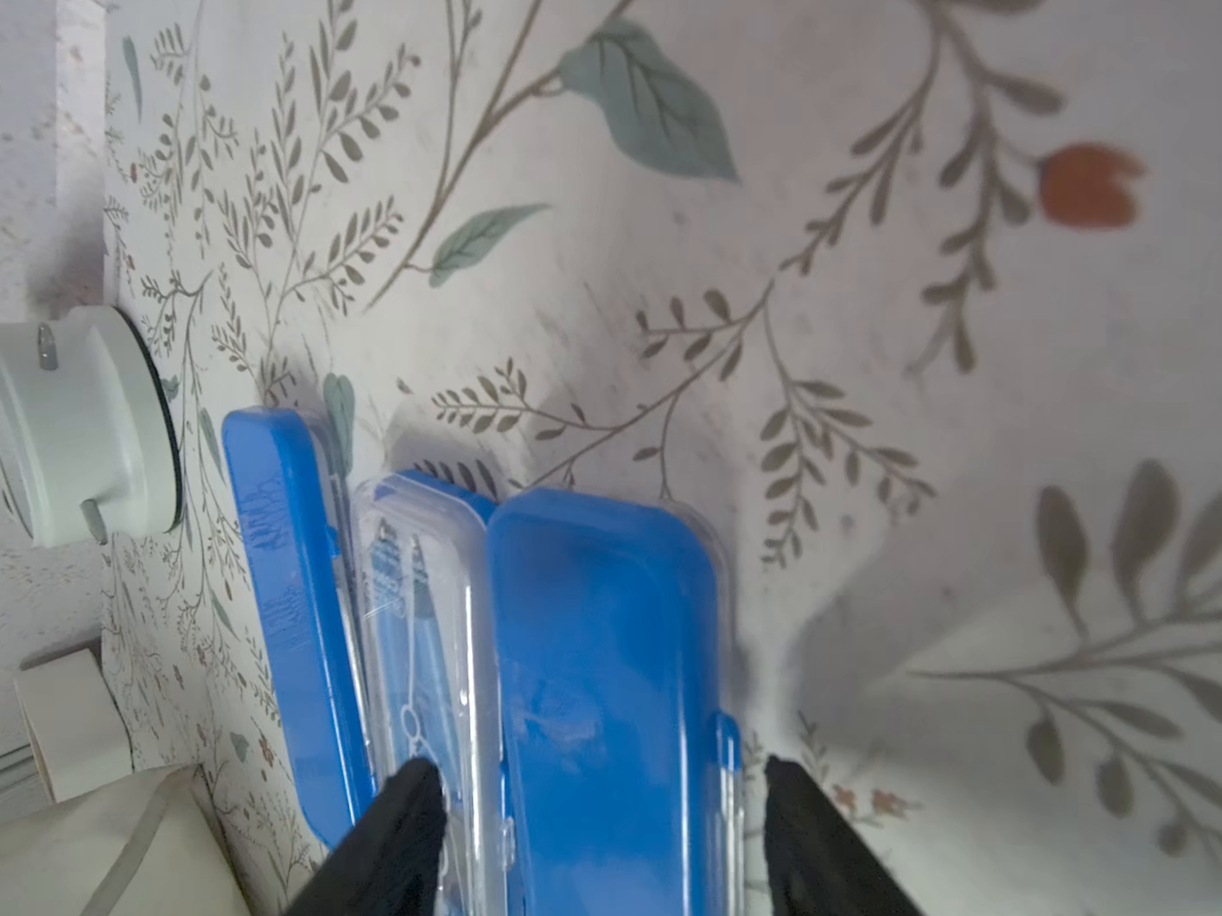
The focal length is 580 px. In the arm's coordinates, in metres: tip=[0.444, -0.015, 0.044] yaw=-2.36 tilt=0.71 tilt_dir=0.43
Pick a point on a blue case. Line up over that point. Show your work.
Blue case: at (606, 623)
Where the gripper would land: (648, 758)
Offset right in the image: about -0.009 m
Offset up in the image: about 0.022 m
Image right, in the arm's axes = (cos(yaw), sin(yaw)) = (cos(-2.36), sin(-2.36)) = (-0.710, -0.704)
Image up, in the arm's axes = (-sin(yaw), cos(yaw)) = (0.704, -0.710)
Move = offset right * image right + offset up * image up = -0.009 * (-0.710, -0.704) + 0.022 * (0.704, -0.710) = (0.022, -0.009) m
Target = tip + move = (0.444, -0.015) + (0.022, -0.009) = (0.466, -0.024) m
Length of the move = sqrt(0.022^2 + (-0.009)^2) = 0.024 m
Lined up already (within 0.02 m)? 0.024 >= 0.02, so no
